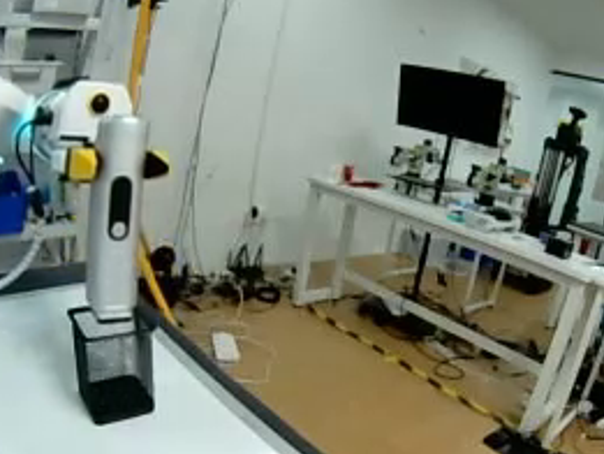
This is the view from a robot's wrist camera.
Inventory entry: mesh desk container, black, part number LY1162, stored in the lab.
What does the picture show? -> A robot gripper holds a silver cylindrical device over a black mesh container on a white table, with a white workbench and a black monitor in the background.
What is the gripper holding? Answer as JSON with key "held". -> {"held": "silver cylindrical device"}
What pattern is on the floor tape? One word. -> Striped
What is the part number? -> It's LY1162
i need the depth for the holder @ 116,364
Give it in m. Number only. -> 0.44
